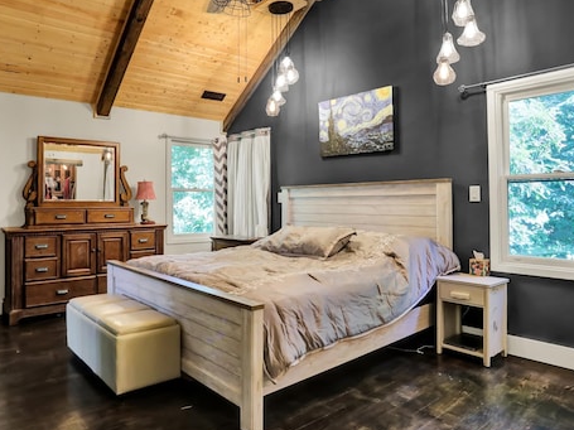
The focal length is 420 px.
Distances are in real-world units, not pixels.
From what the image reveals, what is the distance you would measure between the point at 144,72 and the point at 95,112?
79cm

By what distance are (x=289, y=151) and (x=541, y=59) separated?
266 cm

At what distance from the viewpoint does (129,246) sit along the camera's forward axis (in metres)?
4.73

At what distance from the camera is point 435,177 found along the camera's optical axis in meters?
3.85

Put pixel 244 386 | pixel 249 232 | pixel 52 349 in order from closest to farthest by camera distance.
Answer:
1. pixel 244 386
2. pixel 52 349
3. pixel 249 232

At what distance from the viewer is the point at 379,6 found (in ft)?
13.8

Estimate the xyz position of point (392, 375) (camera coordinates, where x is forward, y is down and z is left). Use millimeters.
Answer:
(2975, 1105, -718)

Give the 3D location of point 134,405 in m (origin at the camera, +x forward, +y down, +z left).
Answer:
(2.38, 1.12, 0.90)

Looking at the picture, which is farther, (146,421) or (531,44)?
(531,44)

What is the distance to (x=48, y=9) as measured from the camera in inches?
144

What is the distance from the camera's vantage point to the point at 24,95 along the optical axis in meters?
4.35

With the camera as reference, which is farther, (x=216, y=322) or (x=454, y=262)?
(x=454, y=262)

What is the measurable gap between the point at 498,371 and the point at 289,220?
2.61m

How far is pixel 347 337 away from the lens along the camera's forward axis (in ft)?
8.50

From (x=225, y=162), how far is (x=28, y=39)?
9.20 feet

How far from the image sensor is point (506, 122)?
137 inches

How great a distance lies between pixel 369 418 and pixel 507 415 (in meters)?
0.77

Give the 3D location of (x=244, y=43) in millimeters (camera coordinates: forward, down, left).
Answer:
(5110, -2126, 543)

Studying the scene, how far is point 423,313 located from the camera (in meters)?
3.45

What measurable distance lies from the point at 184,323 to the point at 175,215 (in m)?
3.34

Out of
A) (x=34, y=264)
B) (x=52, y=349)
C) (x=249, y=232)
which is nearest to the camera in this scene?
(x=52, y=349)

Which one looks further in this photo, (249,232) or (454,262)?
(249,232)

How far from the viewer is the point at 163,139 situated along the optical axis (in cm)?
552
